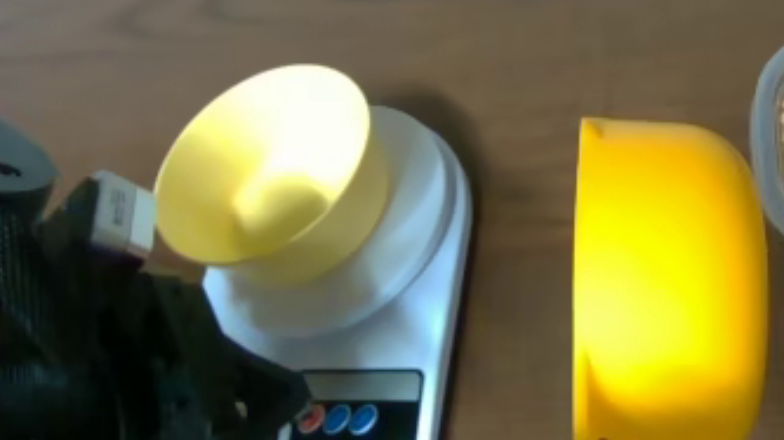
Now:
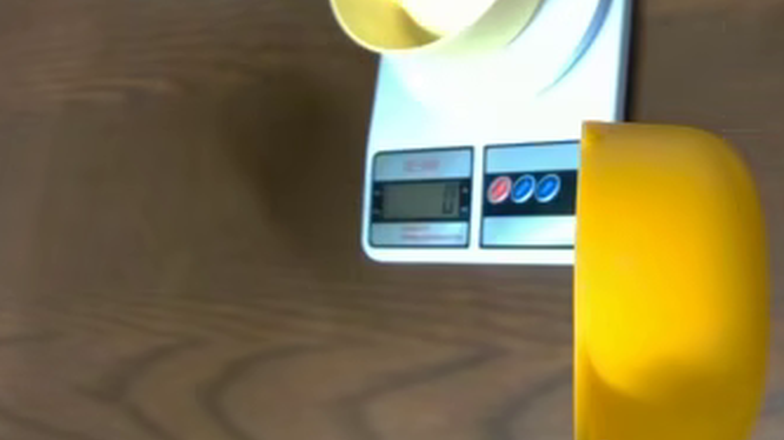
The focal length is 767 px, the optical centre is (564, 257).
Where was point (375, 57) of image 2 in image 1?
[202, 271]
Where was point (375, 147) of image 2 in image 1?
hidden
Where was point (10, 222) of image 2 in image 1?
out of view
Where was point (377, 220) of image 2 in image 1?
out of view
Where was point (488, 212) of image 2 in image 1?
out of view
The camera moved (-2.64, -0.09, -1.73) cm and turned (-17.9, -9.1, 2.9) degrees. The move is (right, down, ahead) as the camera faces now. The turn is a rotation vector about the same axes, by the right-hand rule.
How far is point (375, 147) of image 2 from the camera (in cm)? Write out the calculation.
In image 1: hidden, so can't triangulate
Estimated depth: about 44.3 cm
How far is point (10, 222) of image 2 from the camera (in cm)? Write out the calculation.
In image 1: out of view, so can't triangulate
Estimated depth: about 60.8 cm
